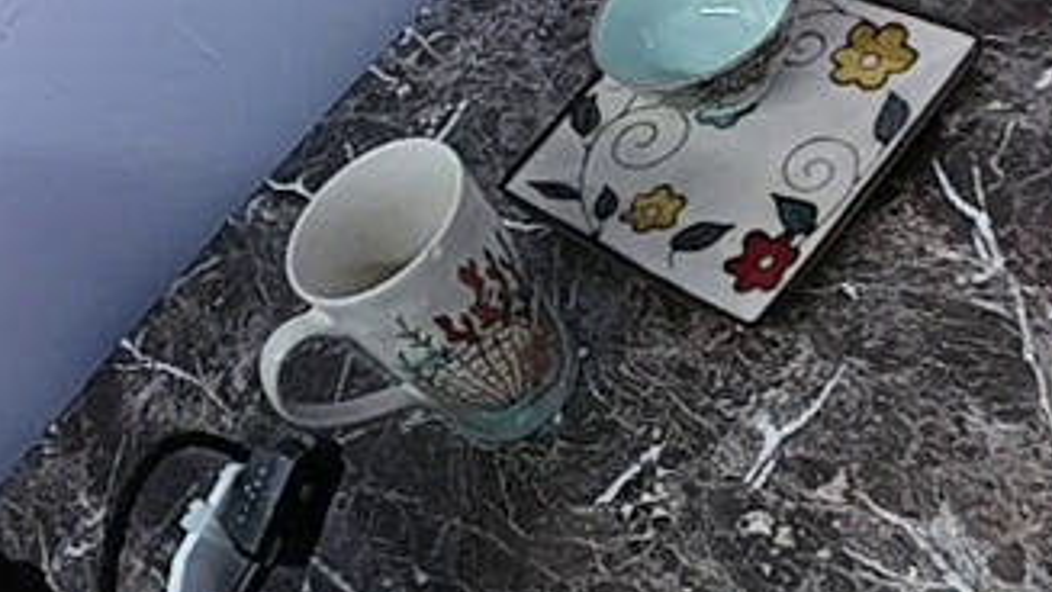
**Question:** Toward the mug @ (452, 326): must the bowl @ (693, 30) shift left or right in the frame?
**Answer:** Left

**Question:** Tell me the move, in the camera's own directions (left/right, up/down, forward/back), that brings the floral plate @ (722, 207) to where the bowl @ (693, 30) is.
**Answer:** 4 millimeters to the left, 102 millimeters up and 44 millimeters forward

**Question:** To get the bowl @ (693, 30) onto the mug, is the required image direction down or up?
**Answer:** Down

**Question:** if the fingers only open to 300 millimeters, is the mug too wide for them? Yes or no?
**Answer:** No

